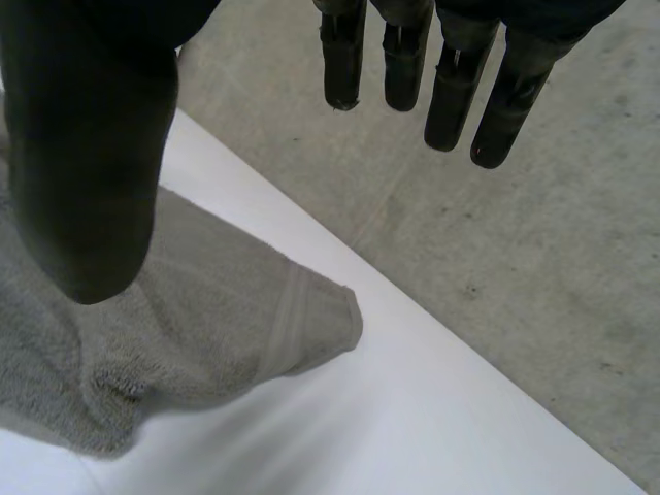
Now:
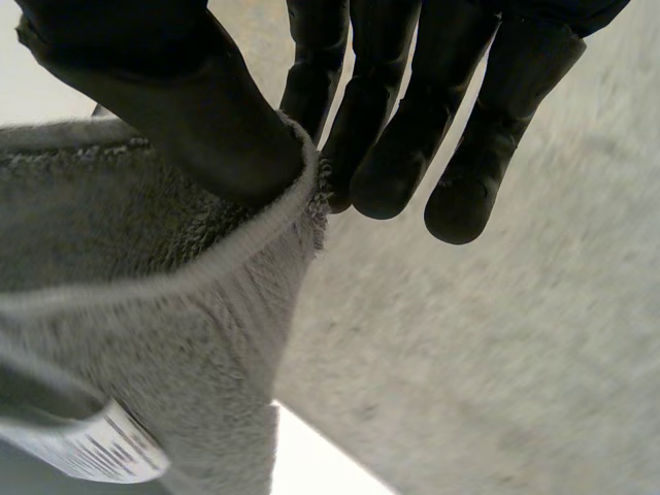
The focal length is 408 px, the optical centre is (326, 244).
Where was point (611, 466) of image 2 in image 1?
out of view
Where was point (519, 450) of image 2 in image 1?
[625, 341]
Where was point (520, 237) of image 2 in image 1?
out of view
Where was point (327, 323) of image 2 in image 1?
[439, 208]
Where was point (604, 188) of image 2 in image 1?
out of view
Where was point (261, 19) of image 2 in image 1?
out of view
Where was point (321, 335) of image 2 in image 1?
[432, 219]
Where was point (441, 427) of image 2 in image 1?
[546, 313]
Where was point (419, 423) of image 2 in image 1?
[523, 307]
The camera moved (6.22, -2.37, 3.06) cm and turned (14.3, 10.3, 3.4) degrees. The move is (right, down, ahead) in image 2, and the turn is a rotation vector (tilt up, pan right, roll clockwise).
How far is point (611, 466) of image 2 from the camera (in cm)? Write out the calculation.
Same point in image 1: out of view, so can't triangulate
Depth: about 50.6 cm
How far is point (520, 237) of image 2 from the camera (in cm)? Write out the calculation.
Same point in image 1: out of view, so can't triangulate
Depth: about 56.8 cm
